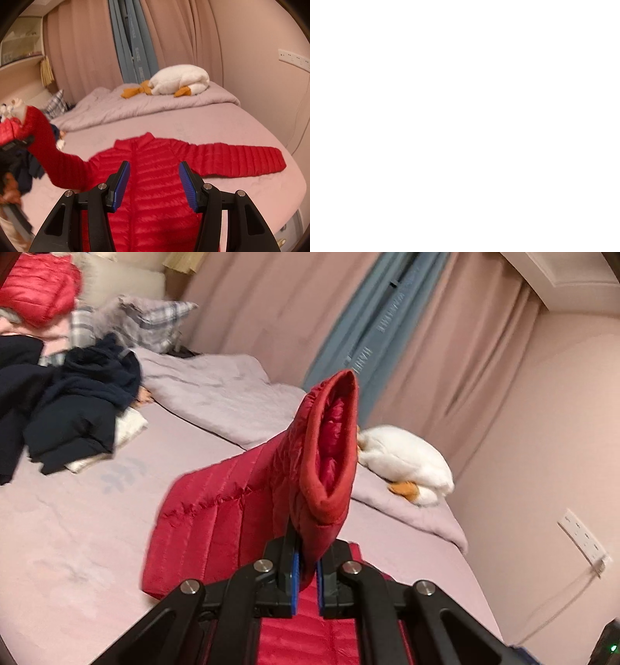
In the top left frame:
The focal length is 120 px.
Estimate the camera's range to the red quilted puffer jacket at (155, 174).
[A] 36.5 cm
[B] 73.7 cm
[C] 148.9 cm
Answer: A
How far back from the lens is the white plush goose at (180, 79)?
[A] 51.7 cm
[B] 75.0 cm
[C] 35.7 cm
Answer: B
Now determine: point (97, 84) or the rumpled grey quilt at (155, 105), which is farther from the camera?
[A] point (97, 84)
[B] the rumpled grey quilt at (155, 105)
Answer: A
What is the distance between the camera and point (186, 66)?
[A] 74.6 cm
[B] 109.7 cm
Answer: A
Depth estimate for point (136, 142), please.
[A] 101.5 cm
[B] 51.1 cm
[C] 25.7 cm
[D] 201.6 cm
Answer: B
In this picture, how far from the camera is point (55, 94)?
[A] 47.9 cm
[B] 97.8 cm
[C] 408.0 cm
[D] 199.8 cm
Answer: B
